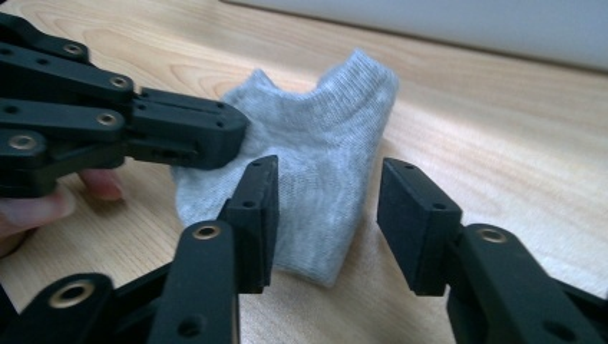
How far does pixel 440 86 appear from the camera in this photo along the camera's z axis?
14.4 centimetres

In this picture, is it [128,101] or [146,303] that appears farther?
[128,101]

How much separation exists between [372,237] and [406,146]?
0.140 feet

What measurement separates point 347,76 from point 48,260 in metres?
0.154

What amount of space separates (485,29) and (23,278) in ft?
0.770

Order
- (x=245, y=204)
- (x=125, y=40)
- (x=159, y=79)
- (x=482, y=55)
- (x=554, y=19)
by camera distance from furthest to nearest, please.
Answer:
(x=125, y=40)
(x=159, y=79)
(x=482, y=55)
(x=554, y=19)
(x=245, y=204)

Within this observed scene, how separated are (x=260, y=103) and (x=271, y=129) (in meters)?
0.010

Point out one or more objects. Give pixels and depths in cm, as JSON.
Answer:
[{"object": "sock", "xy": [316, 172], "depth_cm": 9.9}]

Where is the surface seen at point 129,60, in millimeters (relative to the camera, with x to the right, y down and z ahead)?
(-124, -79, 221)

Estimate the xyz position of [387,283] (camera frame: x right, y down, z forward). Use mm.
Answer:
(28, 37, 105)

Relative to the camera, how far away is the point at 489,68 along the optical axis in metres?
0.144

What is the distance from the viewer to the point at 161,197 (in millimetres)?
146

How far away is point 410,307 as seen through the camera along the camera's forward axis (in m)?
0.099

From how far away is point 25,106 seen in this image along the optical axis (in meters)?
0.081

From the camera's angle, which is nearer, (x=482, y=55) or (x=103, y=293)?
(x=103, y=293)

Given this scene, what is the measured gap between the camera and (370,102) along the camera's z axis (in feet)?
0.317

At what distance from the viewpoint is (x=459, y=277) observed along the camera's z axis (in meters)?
0.065

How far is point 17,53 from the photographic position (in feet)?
0.336
